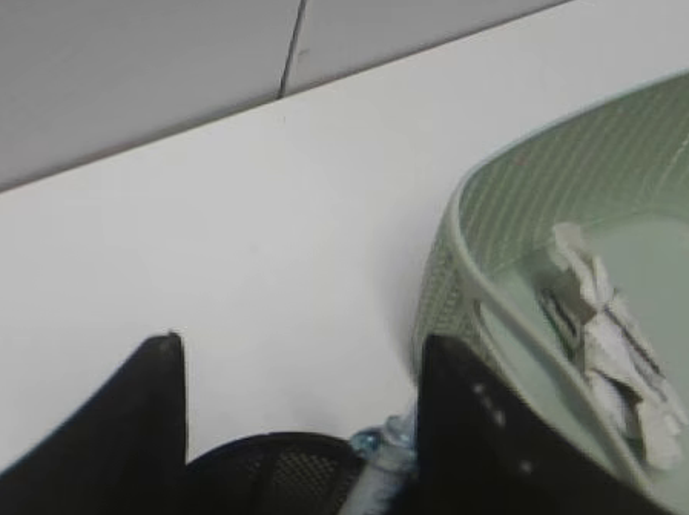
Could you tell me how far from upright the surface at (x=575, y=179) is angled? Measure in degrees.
6
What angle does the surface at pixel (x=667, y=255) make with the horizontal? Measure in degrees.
3
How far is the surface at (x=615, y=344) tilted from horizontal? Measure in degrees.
3
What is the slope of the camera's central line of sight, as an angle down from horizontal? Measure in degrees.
54
